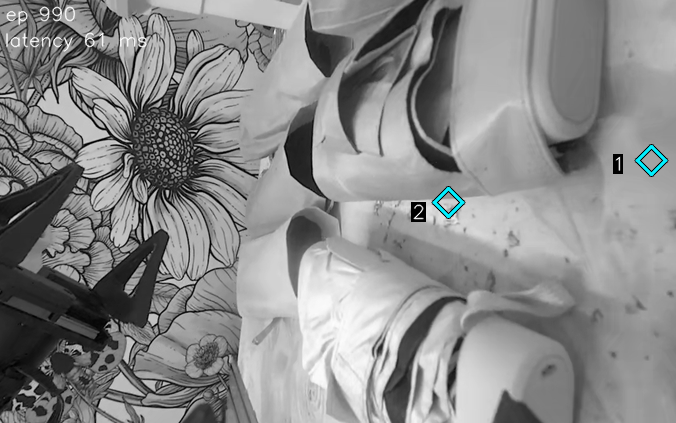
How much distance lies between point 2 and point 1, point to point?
86 mm.
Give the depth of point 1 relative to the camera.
105 mm.
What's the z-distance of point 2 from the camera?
183 mm.
